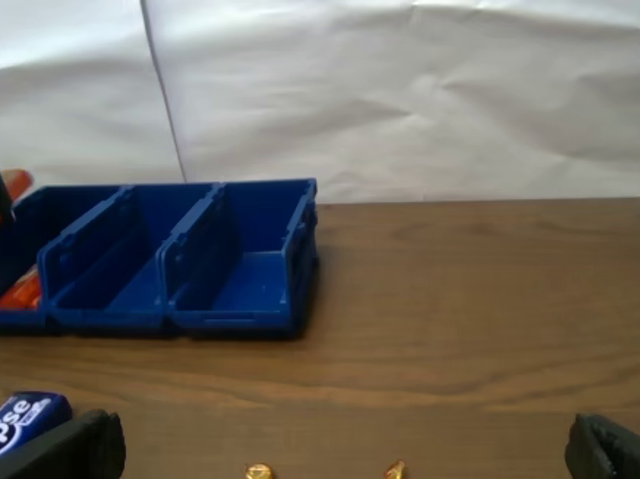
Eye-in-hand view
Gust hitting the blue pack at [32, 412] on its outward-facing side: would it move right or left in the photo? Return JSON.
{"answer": "right"}
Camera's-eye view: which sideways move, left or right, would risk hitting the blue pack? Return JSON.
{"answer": "left"}
